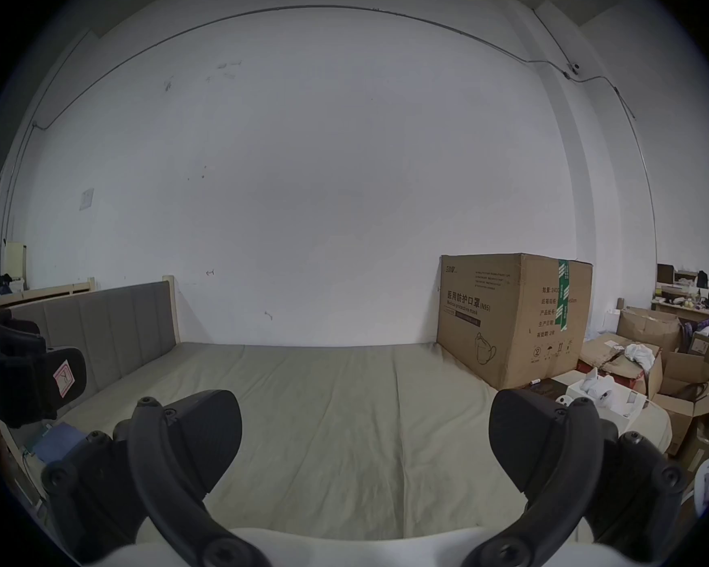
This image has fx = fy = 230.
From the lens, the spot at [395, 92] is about 107.3 centimetres away.
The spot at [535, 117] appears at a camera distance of 113.6 centimetres.
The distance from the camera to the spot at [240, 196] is 106.3 centimetres.
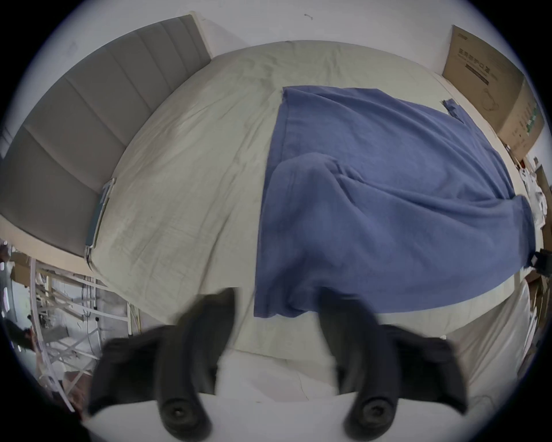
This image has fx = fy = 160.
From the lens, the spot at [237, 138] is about 20.7 centimetres away.
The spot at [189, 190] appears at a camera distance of 18.6 centimetres.
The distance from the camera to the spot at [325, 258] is 15.6 centimetres.
